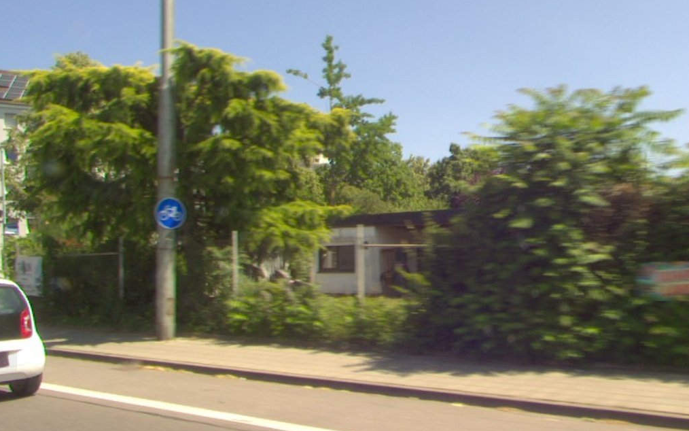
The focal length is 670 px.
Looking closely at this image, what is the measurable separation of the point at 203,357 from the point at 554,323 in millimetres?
5984

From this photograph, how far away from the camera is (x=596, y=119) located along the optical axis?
9.20m

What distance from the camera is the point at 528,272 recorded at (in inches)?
379

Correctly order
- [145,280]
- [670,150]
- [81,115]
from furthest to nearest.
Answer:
1. [145,280]
2. [81,115]
3. [670,150]

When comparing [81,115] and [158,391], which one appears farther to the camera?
[81,115]

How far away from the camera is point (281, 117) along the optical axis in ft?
49.4

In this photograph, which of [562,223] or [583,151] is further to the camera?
[583,151]

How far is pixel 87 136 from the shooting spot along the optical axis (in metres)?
16.7

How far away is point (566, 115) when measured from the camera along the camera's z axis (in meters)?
9.34

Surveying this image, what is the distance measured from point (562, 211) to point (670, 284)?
180 cm

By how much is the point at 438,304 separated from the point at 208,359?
4.02m

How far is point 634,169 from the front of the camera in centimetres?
943

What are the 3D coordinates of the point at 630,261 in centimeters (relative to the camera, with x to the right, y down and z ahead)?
(402, 61, 889)

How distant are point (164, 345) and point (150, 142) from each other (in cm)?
439

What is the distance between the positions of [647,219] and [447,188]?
39.3 metres

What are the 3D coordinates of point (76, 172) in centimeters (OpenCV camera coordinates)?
(-602, -90, 1683)

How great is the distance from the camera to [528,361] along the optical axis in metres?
9.29

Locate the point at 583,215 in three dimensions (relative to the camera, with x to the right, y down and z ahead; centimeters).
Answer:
(348, -1, 934)

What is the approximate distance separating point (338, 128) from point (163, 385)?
10133 mm

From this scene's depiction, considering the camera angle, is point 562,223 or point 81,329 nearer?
point 562,223

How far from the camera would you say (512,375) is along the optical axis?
28.5ft

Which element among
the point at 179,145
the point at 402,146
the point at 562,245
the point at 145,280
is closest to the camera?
the point at 562,245

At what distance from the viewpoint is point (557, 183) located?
9.25m
